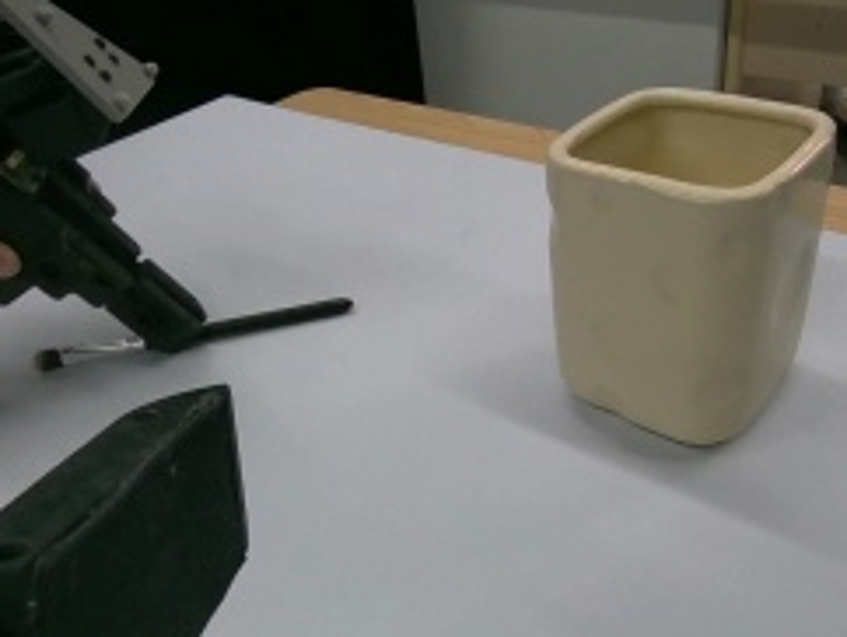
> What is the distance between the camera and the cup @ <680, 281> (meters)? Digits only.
0.239
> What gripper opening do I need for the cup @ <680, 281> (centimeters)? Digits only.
9.5
